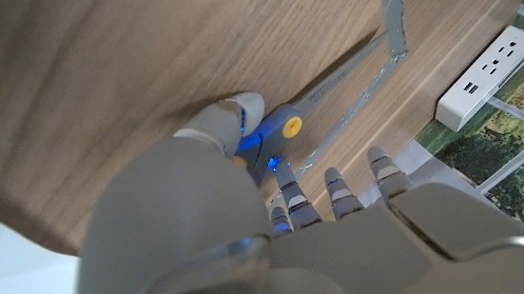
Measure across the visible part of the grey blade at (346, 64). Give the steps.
Real span ≈ 7.7 cm
Edges: (298, 111), (378, 35)
Span in pixels = sqrt((378 - 298)^2 + (111 - 35)^2) = 110 px
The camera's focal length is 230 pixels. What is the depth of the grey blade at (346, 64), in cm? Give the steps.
Depth = focal length * real span / span in pixels = 230 * 7.7 / 110 = 16.1 cm
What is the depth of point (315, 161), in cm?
25.4
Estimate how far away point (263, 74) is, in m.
0.137
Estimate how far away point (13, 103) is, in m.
0.081
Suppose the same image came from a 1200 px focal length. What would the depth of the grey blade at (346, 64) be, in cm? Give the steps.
Depth = focal length * real span / span in pixels = 1200 * 7.7 / 110 = 84.0 cm
